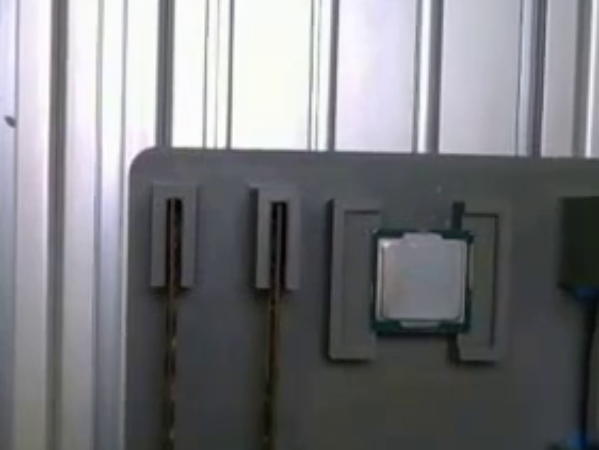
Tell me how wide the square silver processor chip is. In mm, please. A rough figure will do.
33 millimetres.
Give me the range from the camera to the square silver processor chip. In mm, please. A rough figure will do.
299 millimetres.
